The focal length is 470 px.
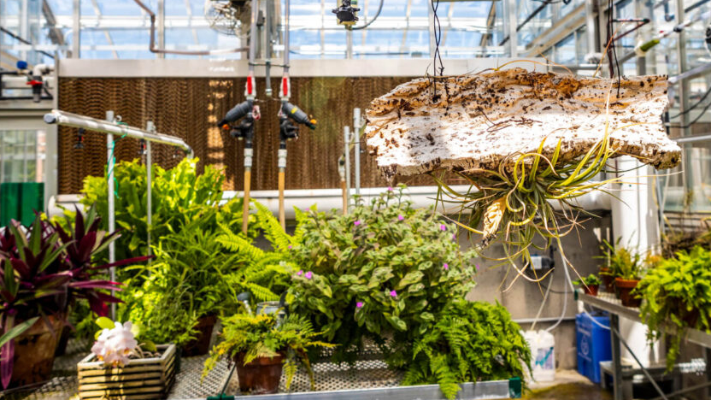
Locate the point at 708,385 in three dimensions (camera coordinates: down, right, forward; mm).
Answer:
(1162, 2208, 3021)

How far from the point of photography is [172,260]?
6.55 ft

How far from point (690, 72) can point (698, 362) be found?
2.09 meters

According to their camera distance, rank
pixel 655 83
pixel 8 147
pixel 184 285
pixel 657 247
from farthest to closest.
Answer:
1. pixel 8 147
2. pixel 657 247
3. pixel 184 285
4. pixel 655 83

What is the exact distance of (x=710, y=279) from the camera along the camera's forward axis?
7.25 feet

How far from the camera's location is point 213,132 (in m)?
3.55

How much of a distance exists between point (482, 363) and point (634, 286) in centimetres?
164

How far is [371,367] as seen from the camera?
188 cm

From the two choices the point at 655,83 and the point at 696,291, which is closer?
the point at 655,83

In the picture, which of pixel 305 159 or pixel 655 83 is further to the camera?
pixel 305 159

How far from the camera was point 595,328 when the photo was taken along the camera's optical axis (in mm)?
3807

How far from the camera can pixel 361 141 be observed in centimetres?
279

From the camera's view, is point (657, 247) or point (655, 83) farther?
point (657, 247)

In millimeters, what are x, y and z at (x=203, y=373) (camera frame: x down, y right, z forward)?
(611, -536, 1621)

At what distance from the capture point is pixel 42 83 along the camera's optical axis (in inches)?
134

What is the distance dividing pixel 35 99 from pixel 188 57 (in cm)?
116

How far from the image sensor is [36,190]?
380cm

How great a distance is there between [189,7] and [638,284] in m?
3.74

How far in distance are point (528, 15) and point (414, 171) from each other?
159 inches

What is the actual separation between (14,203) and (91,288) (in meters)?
2.72

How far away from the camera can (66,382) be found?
1.73m

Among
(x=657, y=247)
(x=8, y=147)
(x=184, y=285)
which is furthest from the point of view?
(x=8, y=147)

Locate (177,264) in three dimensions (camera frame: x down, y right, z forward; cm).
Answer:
(28, -78, 201)
